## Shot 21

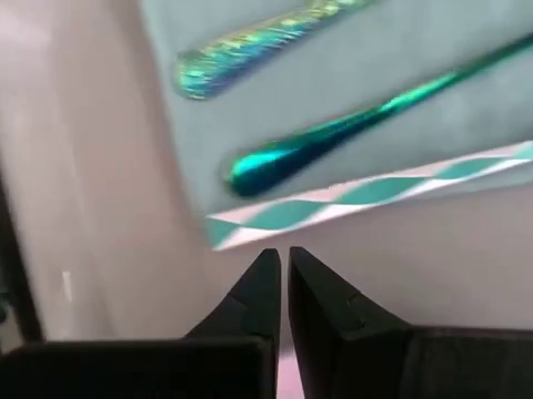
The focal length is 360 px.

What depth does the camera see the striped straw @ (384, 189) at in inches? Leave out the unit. 5.3
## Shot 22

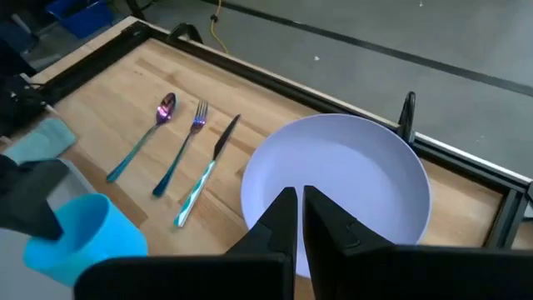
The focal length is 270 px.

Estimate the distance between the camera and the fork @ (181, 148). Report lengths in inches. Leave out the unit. 19.5
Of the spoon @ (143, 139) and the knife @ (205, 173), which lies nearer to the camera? knife
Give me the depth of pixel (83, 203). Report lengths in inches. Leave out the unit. 11.8
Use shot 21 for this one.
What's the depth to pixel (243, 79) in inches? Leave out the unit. 5.7
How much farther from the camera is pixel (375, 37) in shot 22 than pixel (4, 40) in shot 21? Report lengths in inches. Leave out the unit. 69.7
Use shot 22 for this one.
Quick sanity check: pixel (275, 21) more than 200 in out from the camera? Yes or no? No
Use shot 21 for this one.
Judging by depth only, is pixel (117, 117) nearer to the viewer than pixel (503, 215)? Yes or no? No
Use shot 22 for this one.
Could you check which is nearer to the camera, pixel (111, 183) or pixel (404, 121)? pixel (404, 121)
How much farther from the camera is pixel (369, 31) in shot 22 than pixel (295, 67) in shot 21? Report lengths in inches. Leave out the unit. 72.3
